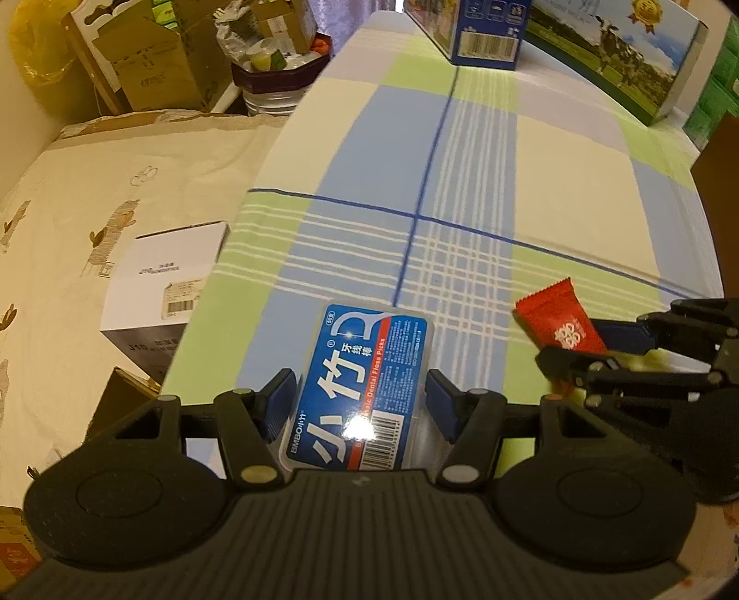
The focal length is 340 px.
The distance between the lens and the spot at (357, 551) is 42 mm.
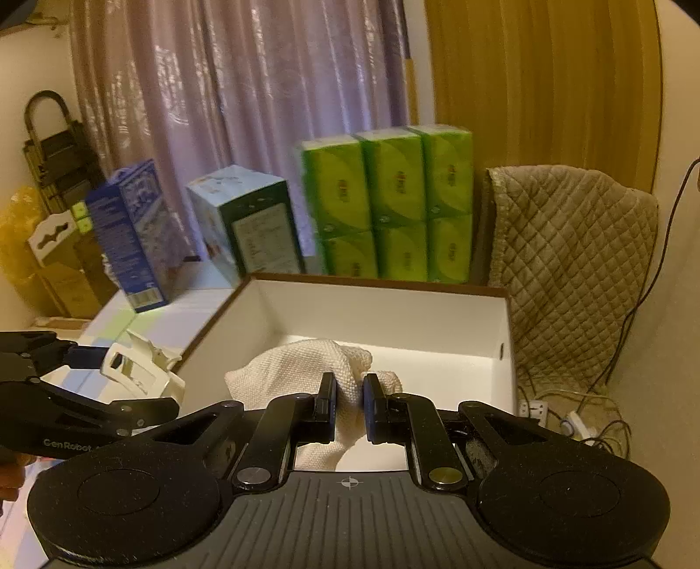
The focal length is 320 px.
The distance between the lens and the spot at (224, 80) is 1129 mm.
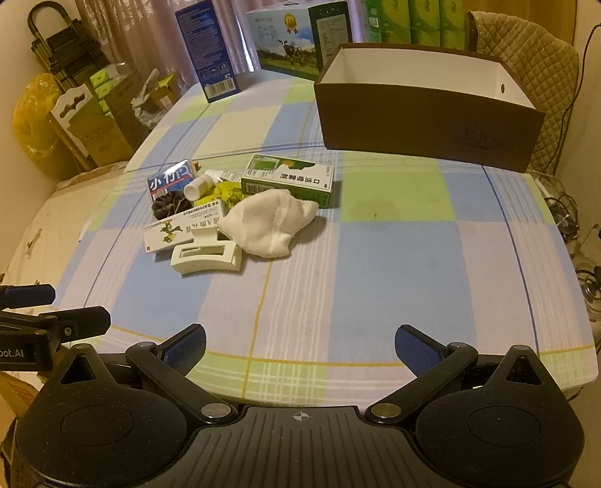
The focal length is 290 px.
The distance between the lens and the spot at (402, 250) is 317 mm.
